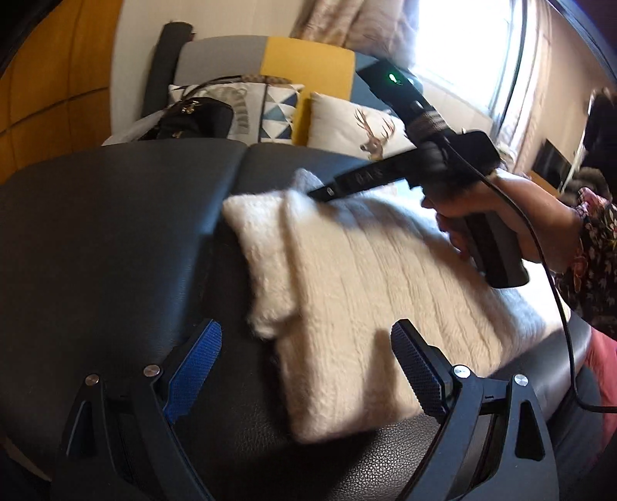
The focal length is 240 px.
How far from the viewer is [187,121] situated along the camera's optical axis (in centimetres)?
60.8

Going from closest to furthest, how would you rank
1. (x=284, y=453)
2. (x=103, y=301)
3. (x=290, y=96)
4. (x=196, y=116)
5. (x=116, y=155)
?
(x=284, y=453) < (x=103, y=301) < (x=116, y=155) < (x=196, y=116) < (x=290, y=96)

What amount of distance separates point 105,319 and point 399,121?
1123 mm

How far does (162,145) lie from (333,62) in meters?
0.815

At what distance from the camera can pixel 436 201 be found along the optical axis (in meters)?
0.164

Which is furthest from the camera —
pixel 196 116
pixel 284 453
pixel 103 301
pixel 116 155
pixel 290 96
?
pixel 290 96

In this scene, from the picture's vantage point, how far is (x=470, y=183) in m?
0.142

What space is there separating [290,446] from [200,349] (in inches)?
2.97

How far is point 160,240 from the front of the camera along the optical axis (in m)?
0.195

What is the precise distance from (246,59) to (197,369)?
103.9 cm

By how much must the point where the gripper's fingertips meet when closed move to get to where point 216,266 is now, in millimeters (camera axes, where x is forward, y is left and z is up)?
(58, 73, 26)

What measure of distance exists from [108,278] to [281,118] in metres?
0.780

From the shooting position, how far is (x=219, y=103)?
0.613 metres

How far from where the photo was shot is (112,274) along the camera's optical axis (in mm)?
153

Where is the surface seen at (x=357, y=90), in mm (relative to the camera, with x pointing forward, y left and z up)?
(821, -225, 716)

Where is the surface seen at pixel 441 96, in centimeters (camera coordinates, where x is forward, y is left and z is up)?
(108.2, -88.2, 103.7)

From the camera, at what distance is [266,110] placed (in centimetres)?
70.2

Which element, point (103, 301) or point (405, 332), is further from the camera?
point (103, 301)

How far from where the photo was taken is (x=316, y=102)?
780 millimetres

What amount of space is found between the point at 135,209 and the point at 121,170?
148 millimetres

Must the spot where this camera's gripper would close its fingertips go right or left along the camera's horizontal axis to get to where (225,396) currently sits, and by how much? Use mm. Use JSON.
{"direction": "left", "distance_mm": 46}

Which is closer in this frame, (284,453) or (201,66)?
(284,453)

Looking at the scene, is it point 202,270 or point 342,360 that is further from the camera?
point 202,270

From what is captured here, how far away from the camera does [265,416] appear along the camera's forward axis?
11.3 cm

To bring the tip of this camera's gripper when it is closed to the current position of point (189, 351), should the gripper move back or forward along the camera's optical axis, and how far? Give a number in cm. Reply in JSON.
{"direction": "back", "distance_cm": 4.4}

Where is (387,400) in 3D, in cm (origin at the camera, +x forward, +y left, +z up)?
(10.5, -4.4, -7.7)

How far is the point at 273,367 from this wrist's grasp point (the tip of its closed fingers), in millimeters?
41
